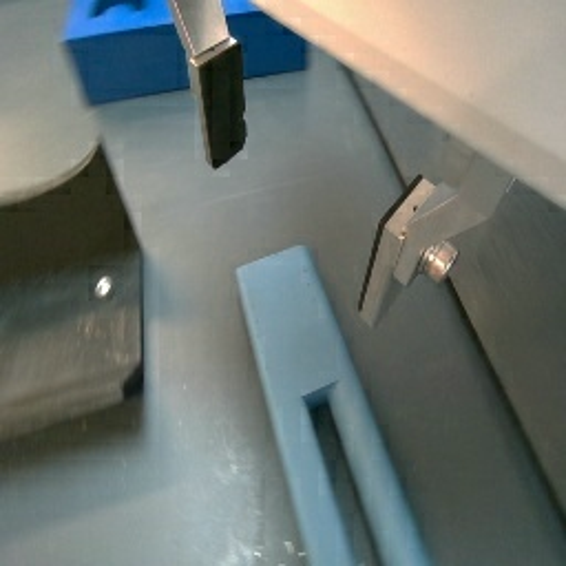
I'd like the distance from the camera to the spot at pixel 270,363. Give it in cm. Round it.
Close to 19 centimeters.
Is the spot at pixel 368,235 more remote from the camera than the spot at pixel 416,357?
Yep.
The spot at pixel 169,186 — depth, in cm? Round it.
Its depth is about 29 centimeters.
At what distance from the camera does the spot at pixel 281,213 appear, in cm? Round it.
Roughly 27 centimeters.
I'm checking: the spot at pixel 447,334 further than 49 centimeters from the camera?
Nope.
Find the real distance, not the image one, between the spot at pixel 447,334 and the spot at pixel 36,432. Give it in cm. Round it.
About 25 centimeters, straight-line.
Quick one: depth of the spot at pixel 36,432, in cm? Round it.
Roughly 20 centimeters.
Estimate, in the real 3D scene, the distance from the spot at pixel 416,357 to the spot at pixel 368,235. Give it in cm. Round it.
Straight line: 8 centimeters.
